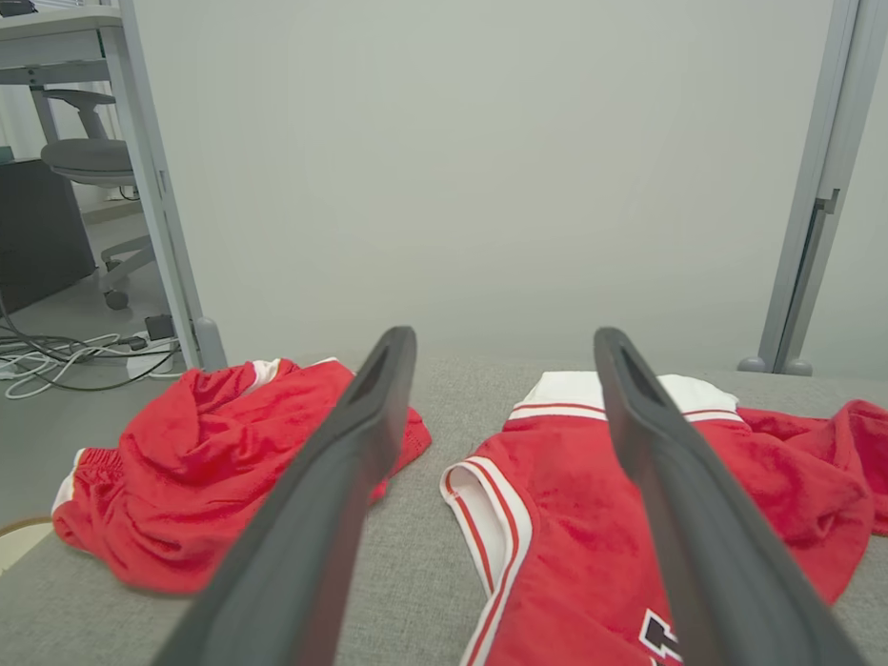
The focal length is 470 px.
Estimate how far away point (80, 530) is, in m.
0.254
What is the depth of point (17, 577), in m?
0.250
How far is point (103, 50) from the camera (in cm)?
79.5
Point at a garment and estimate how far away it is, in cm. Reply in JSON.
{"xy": [161, 497], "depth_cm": 25.7}
